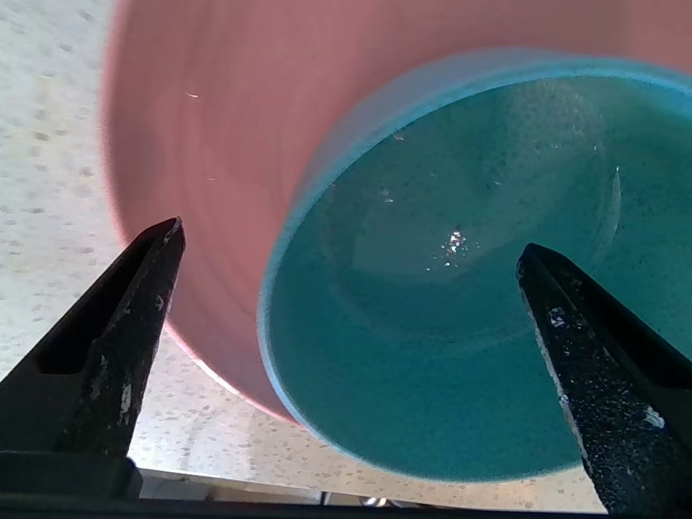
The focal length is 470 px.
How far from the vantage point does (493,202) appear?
6.21 inches

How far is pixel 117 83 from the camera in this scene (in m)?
0.13

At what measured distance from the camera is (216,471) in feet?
0.76

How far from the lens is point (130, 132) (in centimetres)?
13.8

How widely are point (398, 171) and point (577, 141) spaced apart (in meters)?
0.06

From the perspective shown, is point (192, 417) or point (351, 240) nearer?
point (351, 240)

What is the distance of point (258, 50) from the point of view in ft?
0.45

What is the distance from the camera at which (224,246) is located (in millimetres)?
158

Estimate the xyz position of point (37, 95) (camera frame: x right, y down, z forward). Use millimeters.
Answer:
(-96, -51, 139)

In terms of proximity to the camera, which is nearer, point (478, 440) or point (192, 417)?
point (478, 440)

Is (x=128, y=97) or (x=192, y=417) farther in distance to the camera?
(x=192, y=417)

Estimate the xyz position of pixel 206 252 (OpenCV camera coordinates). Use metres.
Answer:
(-0.048, -0.002, 0.158)

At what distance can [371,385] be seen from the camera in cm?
14.9

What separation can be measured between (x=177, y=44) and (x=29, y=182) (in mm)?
74

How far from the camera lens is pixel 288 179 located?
15.2 centimetres

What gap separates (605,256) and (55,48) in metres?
0.18

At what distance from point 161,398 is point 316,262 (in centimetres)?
11.4

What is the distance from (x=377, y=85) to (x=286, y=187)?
42mm

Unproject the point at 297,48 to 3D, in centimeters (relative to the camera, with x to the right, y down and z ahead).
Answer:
(-1.4, -6.2, 13.7)

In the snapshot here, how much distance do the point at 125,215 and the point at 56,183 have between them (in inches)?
1.21

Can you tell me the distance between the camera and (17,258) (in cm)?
16.9
